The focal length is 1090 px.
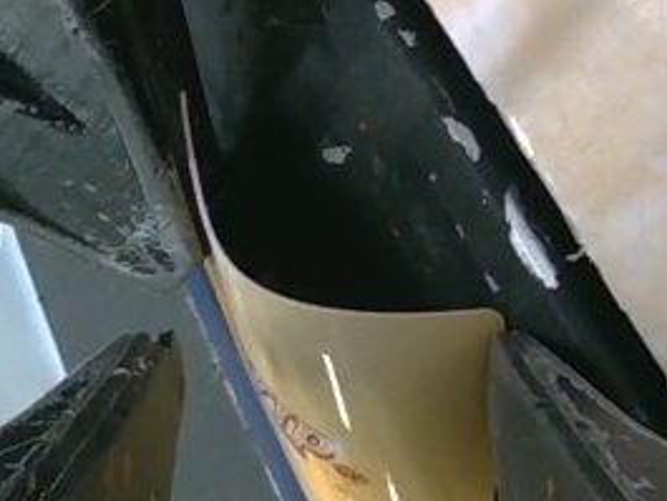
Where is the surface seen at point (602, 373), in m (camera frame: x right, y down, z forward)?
(0.034, 0.016, 0.138)

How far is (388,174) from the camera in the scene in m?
0.163

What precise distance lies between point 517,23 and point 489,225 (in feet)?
0.090

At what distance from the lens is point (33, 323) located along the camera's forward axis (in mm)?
248

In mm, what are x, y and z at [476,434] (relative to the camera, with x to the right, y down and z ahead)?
(20, 25, 149)

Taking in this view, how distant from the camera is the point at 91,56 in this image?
14.9cm

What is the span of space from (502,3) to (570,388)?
55 mm

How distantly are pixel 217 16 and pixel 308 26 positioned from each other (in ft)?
0.079

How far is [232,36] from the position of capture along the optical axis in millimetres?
187

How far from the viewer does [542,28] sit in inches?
5.51

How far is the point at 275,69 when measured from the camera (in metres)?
0.180

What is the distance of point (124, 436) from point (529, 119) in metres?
0.066

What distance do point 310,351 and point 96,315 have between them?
0.086 metres

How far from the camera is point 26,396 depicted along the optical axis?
254 millimetres

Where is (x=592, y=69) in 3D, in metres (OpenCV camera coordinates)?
(0.033, -0.023, 0.135)

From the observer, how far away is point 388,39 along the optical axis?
16.0 centimetres

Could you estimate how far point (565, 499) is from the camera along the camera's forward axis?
10.7 centimetres

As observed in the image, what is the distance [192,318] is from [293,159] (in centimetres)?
3.9
